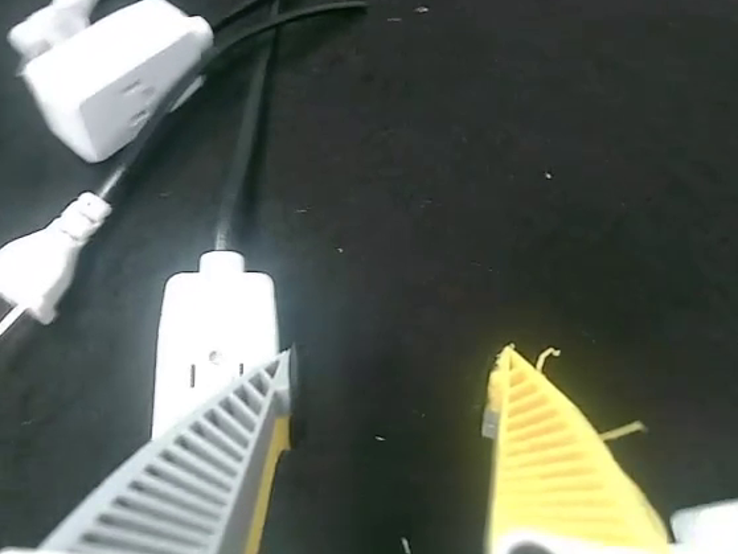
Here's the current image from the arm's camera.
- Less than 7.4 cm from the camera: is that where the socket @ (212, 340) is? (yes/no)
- no
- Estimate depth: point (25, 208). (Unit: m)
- The depth is 0.193 m.
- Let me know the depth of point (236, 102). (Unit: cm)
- About 22.3 cm from the camera.
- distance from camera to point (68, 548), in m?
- Depth: 0.073 m.
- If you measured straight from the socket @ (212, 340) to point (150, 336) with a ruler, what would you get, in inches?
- ~1.1 in
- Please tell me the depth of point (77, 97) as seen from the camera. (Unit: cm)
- It's 17.2 cm away.
